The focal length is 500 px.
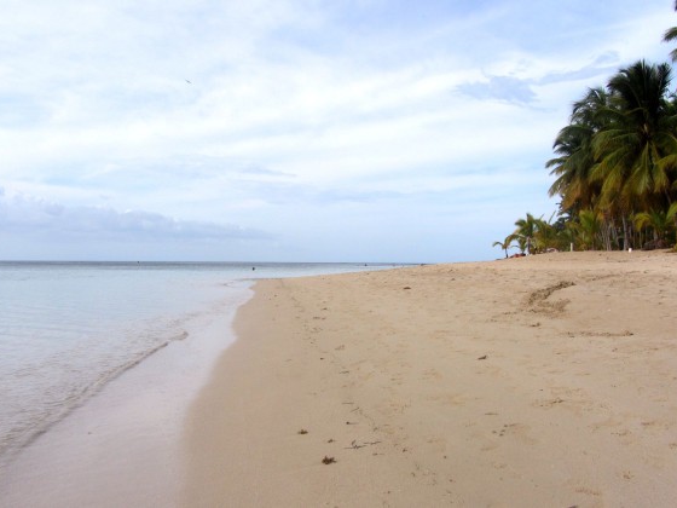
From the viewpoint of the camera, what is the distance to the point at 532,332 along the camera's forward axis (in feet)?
24.8

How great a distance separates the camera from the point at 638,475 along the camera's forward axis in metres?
3.12

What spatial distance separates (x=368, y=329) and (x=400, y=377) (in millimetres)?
3435

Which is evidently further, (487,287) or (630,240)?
(630,240)

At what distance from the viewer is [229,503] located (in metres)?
3.17

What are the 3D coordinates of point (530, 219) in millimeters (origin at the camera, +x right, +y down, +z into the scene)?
(15958, -2861, 41431)

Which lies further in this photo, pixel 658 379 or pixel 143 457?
pixel 658 379

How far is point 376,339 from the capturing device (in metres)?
8.13

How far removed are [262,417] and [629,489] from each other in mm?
3081

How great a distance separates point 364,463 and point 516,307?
711 cm

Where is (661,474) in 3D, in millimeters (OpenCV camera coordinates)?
(2030, 1385, 3120)

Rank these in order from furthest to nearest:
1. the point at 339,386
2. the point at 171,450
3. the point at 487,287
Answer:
1. the point at 487,287
2. the point at 339,386
3. the point at 171,450

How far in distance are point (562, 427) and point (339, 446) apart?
69.9 inches

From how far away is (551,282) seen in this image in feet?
41.7

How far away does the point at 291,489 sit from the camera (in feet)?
10.8

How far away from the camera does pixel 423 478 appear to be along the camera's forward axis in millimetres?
3293

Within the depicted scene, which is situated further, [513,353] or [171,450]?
[513,353]

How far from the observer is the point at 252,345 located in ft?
29.5

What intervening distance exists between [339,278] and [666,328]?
2294 cm

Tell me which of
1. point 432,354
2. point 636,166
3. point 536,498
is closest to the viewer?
point 536,498

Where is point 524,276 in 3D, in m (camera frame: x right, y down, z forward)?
(5.77, 0.70, 15.46)

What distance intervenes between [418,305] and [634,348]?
5.98m

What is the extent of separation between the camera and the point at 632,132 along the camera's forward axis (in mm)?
27228
